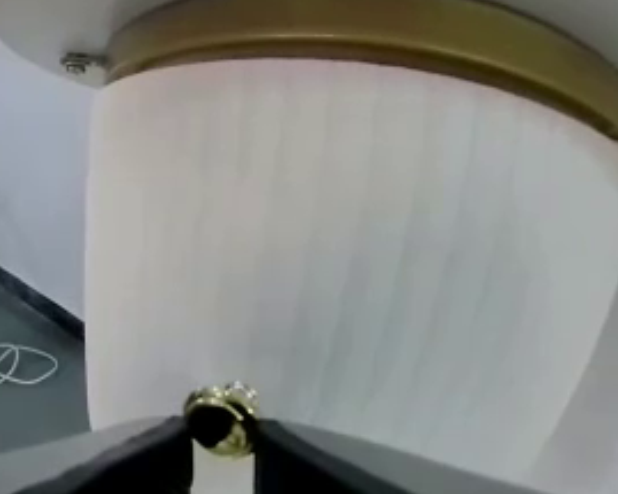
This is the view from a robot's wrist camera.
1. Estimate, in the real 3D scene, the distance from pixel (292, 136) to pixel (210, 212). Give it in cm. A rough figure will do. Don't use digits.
four centimetres
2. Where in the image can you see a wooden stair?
not visible
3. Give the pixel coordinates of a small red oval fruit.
not in view
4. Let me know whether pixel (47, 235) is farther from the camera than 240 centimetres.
no
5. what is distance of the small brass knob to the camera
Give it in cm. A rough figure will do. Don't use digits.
ten centimetres
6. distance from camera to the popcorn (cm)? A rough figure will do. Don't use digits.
not found
